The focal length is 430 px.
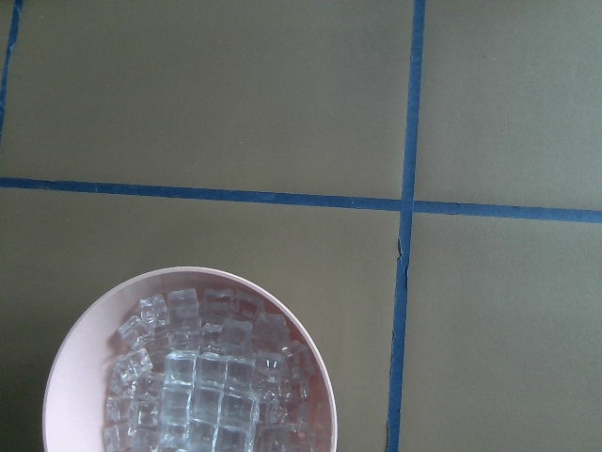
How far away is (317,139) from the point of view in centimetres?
39.3

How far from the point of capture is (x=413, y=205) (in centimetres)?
37.7

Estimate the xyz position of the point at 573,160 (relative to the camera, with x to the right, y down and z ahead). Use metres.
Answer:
(0.227, -0.054, 0.363)

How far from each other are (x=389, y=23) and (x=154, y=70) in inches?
8.89

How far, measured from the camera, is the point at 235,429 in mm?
324

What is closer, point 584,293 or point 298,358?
point 298,358

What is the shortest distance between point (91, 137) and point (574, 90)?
0.440 metres

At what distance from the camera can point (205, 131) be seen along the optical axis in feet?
1.337

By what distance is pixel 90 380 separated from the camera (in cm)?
33.6

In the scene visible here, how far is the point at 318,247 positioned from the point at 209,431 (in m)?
0.170

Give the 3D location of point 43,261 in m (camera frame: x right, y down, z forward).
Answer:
(-0.248, 0.035, 0.417)

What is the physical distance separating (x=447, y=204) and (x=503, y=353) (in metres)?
0.130

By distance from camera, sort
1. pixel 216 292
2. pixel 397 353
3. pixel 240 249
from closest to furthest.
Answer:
1. pixel 216 292
2. pixel 397 353
3. pixel 240 249

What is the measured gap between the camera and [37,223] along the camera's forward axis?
0.421 m

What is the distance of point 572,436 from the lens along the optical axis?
34.4cm

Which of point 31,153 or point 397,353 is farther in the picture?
point 31,153

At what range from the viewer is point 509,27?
0.380 m

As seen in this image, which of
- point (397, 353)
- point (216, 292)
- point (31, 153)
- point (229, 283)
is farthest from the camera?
point (31, 153)

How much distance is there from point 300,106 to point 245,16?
0.105 m

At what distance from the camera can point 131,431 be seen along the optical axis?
340 mm

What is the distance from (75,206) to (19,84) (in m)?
0.144

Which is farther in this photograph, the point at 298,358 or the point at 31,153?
the point at 31,153

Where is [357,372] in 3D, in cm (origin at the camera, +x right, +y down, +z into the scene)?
(4.7, 12.5, 36.9)
